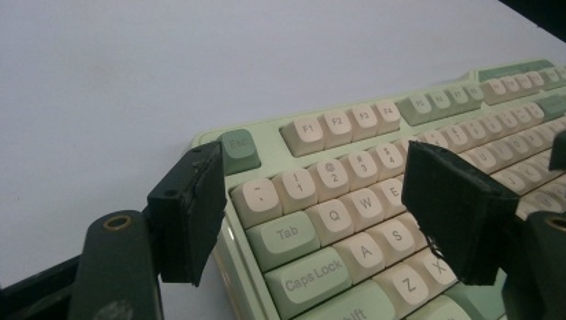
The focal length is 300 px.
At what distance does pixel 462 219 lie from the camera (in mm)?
73

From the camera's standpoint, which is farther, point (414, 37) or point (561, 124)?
point (414, 37)

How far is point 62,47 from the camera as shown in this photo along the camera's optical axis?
209 mm

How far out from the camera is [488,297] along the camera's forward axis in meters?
0.124

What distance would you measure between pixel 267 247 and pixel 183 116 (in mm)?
115

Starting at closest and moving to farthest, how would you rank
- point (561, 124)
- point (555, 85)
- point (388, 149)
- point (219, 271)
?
point (219, 271) < point (388, 149) < point (561, 124) < point (555, 85)

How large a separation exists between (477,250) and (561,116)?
9.81 inches

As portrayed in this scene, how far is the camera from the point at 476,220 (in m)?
0.069

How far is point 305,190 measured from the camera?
0.134 m

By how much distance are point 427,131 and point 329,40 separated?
158 mm

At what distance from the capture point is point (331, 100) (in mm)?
235

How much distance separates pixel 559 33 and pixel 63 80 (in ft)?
2.200

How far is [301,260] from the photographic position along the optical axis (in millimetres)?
120

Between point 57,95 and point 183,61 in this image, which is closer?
point 57,95

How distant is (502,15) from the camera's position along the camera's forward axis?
44.9 centimetres

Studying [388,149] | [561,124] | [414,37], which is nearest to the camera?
[388,149]

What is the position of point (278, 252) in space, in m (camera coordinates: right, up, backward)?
(-0.002, -0.036, -0.116)

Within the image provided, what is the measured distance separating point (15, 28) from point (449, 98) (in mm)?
309

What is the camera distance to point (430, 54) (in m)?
0.322

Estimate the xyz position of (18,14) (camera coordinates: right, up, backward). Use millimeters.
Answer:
(-197, 109, -222)

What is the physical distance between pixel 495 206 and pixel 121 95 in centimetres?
20.5

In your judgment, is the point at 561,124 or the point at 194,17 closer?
the point at 561,124

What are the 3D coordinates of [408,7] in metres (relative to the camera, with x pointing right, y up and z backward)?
(0.167, 0.203, -0.391)
